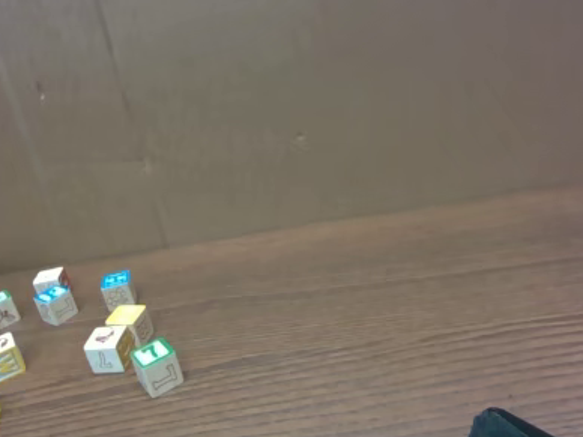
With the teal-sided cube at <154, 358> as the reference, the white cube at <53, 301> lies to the left in the picture.
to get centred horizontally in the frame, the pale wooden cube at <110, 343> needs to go right.
